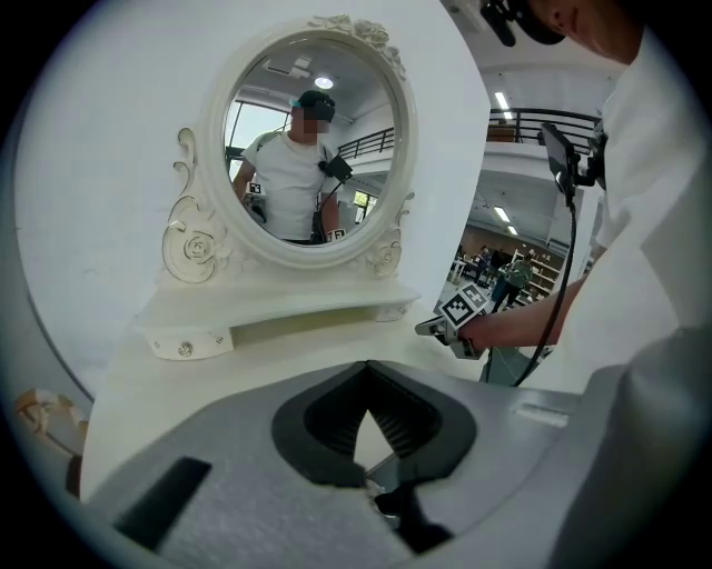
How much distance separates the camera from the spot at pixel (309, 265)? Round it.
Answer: Approx. 0.42 metres.
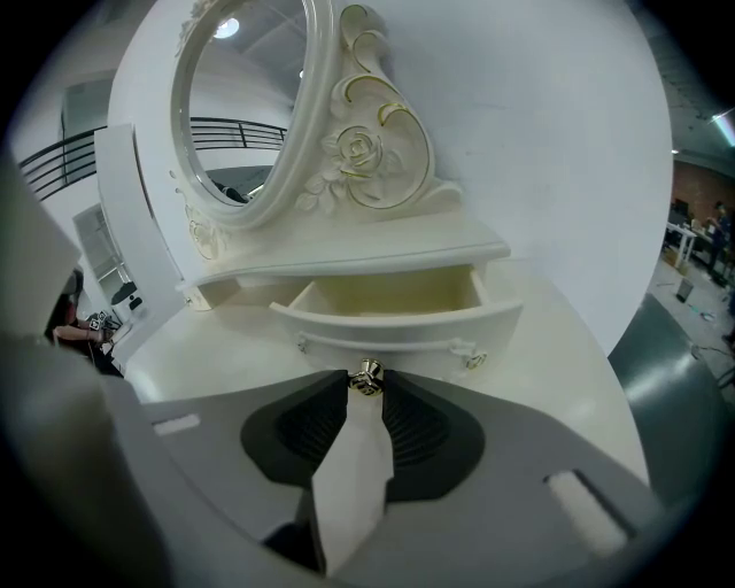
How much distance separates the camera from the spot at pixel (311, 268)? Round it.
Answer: Approx. 0.16 metres.
